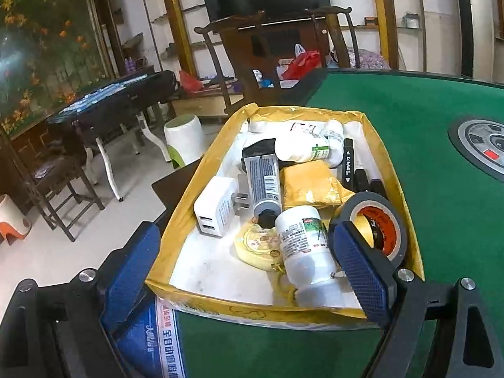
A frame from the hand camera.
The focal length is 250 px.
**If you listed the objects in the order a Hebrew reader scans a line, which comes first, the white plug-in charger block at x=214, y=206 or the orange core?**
the orange core

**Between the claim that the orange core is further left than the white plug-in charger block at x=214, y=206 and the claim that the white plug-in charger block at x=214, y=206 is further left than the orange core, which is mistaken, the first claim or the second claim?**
the first claim

